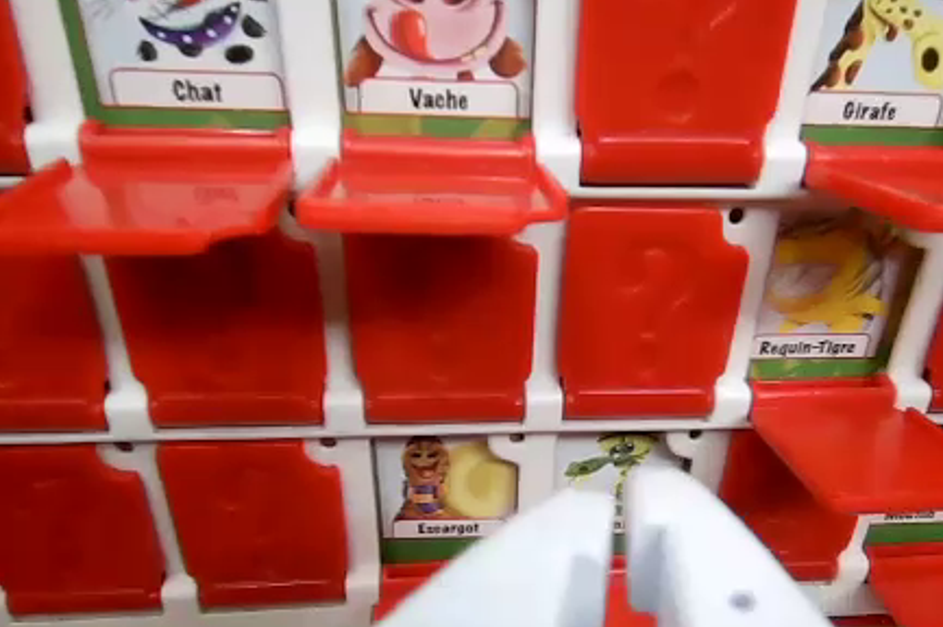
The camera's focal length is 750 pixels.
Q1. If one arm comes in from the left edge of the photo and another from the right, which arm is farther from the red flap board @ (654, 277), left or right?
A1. left

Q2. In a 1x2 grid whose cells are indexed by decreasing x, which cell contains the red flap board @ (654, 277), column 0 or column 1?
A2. column 0

